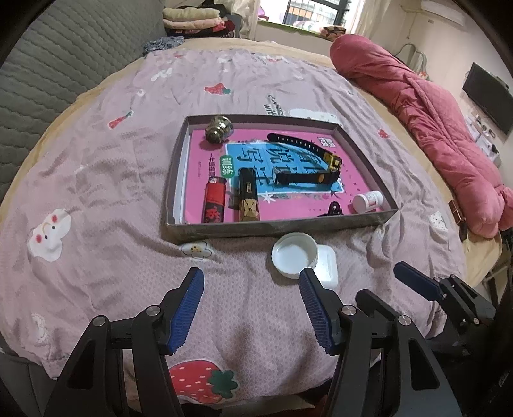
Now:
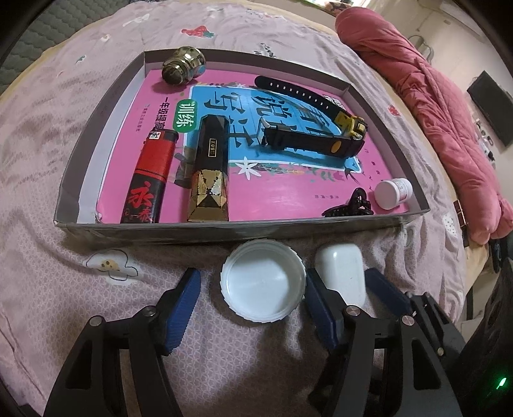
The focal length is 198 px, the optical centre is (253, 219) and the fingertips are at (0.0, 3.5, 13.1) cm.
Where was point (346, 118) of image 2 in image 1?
[329, 156]
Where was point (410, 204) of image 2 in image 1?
[384, 208]
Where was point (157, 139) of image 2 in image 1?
[215, 183]
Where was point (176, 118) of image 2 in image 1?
[221, 168]
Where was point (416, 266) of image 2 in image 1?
[390, 250]
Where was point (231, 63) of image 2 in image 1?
[250, 123]
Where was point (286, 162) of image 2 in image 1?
[290, 192]
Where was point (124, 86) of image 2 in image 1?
[181, 145]
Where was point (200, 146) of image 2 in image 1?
[241, 186]
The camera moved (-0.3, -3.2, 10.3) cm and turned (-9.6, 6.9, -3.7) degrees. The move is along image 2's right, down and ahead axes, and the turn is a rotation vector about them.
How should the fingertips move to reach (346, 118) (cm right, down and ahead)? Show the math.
Match in image 1: (329, 156)
Lens distortion: too large to triangulate
Depth by eye ~ 16.9 cm
Right of the camera ~ 9.6 cm
Down from the camera ~ -10.4 cm
Offset = (right, down, depth) - fingertips = (9.6, -10.4, 16.9) - (0.0, 3.5, 13.1) = (9.6, -13.9, 3.8) cm
Between the fingers? no
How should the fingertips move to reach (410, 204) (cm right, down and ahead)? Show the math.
Match in image 1: (384, 208)
Lens distortion: too large to triangulate
Depth by eye ~ 17.2 cm
Right of the camera ~ 17.8 cm
Down from the camera ~ -1.8 cm
Offset = (right, down, depth) - fingertips = (17.8, -1.8, 17.2) - (0.0, 3.5, 13.1) = (17.8, -5.3, 4.1) cm
Between the fingers? no
